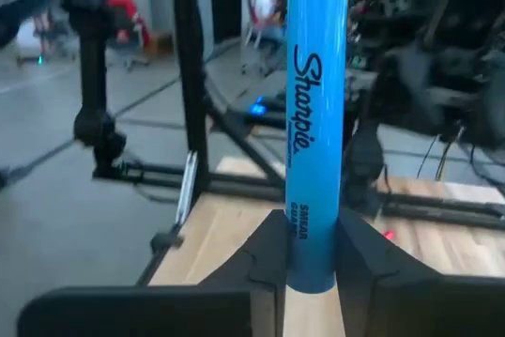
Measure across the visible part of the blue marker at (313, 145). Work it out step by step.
Actual size ≈ 1.6 cm
Edges: (287, 145), (340, 146)
Size in pixels = √((340 − 287)² + (146 − 145)²) = 53 px
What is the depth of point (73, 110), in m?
3.266
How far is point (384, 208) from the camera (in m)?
0.715
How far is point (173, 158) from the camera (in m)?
2.527
